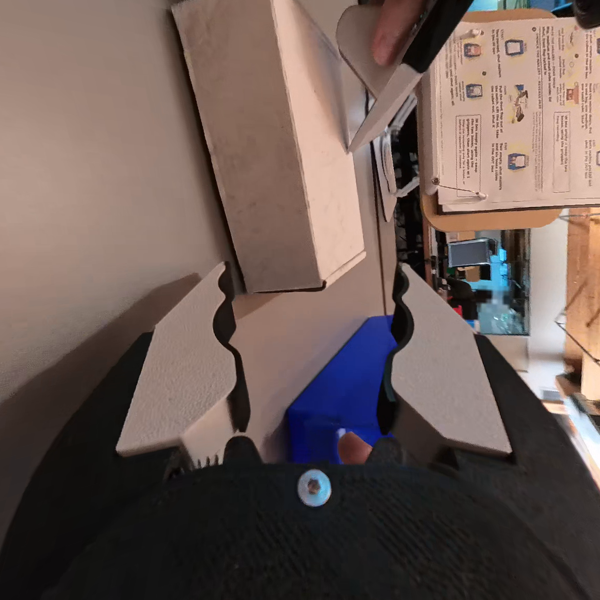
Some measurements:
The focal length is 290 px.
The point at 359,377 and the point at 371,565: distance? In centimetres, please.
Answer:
22.0 cm or so.
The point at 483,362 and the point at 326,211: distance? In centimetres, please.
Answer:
12.7 cm or so.
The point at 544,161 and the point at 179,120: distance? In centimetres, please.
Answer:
55.7 cm or so.
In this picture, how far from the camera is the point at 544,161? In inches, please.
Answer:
I'd say 17.1 in.
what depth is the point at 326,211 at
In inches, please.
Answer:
Its depth is about 6.9 in.
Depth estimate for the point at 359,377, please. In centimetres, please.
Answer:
The point at 359,377 sits about 25.6 cm away.
